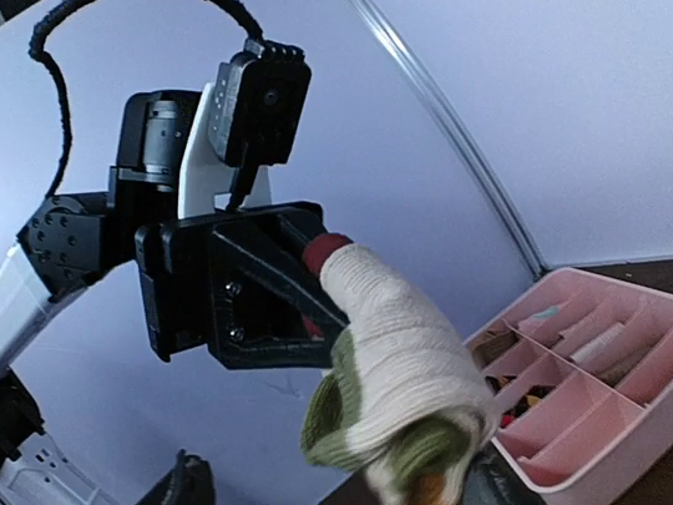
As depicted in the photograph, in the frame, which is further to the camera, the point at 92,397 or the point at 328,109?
the point at 328,109

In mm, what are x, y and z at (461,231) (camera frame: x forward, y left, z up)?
(762, -232, 39)

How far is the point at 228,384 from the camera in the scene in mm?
592

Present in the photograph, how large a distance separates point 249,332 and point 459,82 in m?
0.67

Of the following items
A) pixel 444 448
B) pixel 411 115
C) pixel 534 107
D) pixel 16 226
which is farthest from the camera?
pixel 411 115

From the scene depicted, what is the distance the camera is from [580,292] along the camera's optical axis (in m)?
0.49

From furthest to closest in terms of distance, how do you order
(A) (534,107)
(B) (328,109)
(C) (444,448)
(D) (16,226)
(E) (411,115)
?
(E) (411,115), (B) (328,109), (A) (534,107), (D) (16,226), (C) (444,448)

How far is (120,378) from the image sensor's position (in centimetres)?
53.4

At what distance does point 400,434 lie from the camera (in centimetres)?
9.2

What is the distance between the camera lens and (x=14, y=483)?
0.912ft

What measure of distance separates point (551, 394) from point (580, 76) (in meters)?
0.43

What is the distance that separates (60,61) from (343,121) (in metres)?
0.49

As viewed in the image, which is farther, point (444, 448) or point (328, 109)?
point (328, 109)

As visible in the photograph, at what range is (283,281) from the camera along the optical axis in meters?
0.16

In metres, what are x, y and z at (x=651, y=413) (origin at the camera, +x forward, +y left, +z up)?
(0.256, -0.252, -0.128)

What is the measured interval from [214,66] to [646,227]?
73.4cm

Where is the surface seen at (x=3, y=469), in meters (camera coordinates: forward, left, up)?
(0.273, 0.312, -0.205)

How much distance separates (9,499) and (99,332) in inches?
12.62

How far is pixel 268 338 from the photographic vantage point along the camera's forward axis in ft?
0.60

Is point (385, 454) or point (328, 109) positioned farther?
point (328, 109)

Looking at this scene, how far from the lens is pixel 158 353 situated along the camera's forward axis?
0.604ft

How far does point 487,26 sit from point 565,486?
62.5 cm

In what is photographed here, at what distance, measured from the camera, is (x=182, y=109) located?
231 mm
